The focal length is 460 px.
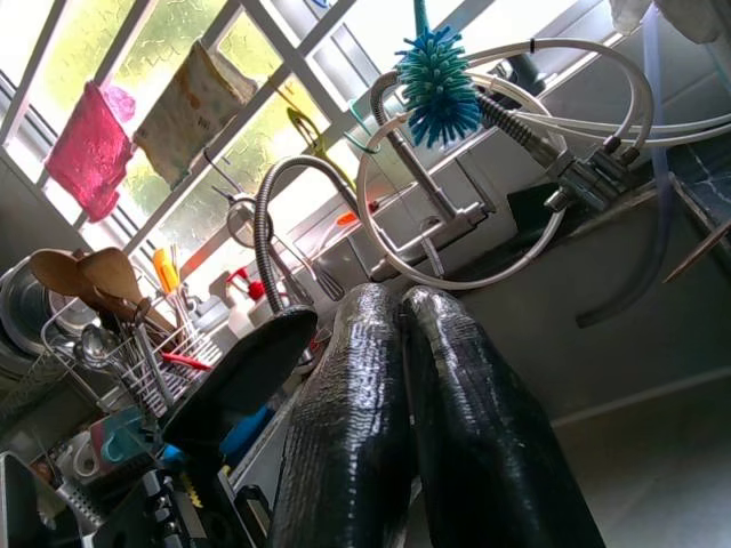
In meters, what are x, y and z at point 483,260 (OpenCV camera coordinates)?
(0.148, -0.010, 0.563)

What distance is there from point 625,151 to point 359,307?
329 millimetres

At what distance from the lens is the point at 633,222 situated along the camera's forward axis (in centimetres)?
45.1

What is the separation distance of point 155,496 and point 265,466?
0.464m

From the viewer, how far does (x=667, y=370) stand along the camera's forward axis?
1.637ft

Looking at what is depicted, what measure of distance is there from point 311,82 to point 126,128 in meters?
0.372

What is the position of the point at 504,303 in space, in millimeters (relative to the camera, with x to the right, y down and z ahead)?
(168, 41, 545)

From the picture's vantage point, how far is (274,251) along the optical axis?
705mm

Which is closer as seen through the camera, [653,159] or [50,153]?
[653,159]

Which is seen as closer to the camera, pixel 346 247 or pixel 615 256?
pixel 615 256

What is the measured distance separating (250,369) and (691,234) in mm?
441

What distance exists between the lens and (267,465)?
0.581m

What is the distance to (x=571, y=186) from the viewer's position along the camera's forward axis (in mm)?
339

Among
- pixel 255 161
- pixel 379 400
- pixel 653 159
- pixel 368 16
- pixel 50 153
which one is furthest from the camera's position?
pixel 50 153

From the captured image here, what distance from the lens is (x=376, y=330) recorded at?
7.6cm

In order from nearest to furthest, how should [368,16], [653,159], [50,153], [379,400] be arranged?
1. [379,400]
2. [653,159]
3. [368,16]
4. [50,153]

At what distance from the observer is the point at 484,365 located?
6.6 centimetres

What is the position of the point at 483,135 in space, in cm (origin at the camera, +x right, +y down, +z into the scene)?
(14.0, -15.8, 53.2)

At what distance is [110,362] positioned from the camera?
712 millimetres

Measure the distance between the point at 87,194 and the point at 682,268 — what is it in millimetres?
925

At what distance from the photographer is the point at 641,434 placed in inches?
19.13

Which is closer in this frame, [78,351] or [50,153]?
[78,351]

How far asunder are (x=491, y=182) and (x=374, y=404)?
0.513 m
